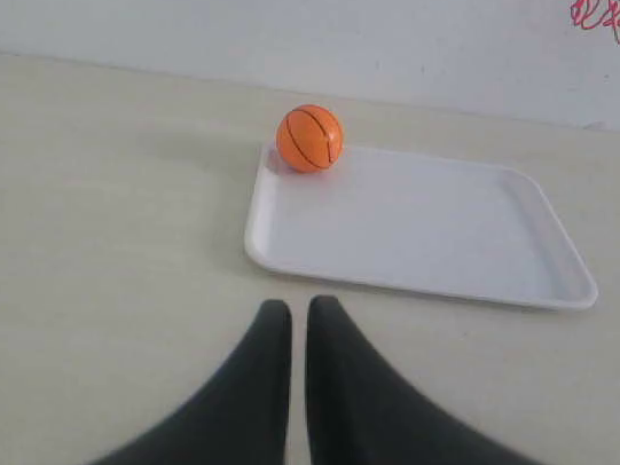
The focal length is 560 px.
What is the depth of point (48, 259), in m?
0.38
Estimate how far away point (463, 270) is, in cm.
42.4
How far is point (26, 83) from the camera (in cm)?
59.3
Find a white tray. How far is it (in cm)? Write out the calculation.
Location: (438, 262)
Edge pixels: (252, 200), (573, 245)
Apparent size = √((573 − 252)² + (245 − 200)²) = 324 px
True size ≈ 26.2 cm
Distance = focal length × true size ÷ apparent size = 560 × 26.2 ÷ 324 = 45.3 cm
